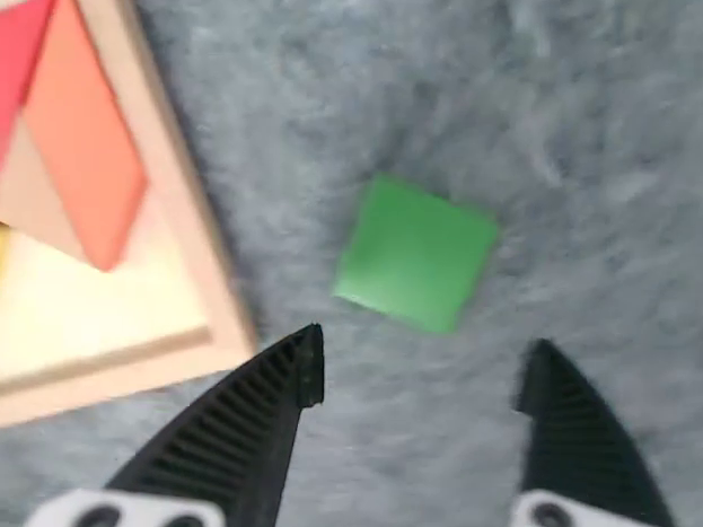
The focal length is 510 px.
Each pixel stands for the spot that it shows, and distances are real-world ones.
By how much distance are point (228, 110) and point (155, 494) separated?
10.3 cm

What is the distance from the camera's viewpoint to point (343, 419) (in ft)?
0.54

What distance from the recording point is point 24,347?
17.1 cm

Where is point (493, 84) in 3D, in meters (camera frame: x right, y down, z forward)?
(0.038, -0.048, 0.135)

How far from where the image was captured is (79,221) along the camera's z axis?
0.15 meters

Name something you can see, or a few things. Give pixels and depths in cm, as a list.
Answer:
- tray (182, 205): 14.5 cm
- green square (413, 253): 13.9 cm

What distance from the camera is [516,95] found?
0.443 ft

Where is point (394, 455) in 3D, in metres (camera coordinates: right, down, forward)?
(0.014, 0.063, 0.166)

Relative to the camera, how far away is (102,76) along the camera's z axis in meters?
0.14

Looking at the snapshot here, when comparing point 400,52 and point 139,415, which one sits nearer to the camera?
point 400,52

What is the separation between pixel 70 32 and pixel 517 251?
13.4 cm

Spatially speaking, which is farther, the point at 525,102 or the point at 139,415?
the point at 139,415

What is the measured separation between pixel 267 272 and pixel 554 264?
85 mm

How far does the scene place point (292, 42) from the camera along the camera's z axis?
13.8cm

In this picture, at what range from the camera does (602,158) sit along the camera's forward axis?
13.7cm

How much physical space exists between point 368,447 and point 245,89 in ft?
0.38

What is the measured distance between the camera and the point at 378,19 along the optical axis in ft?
0.44

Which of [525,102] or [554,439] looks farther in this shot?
[525,102]
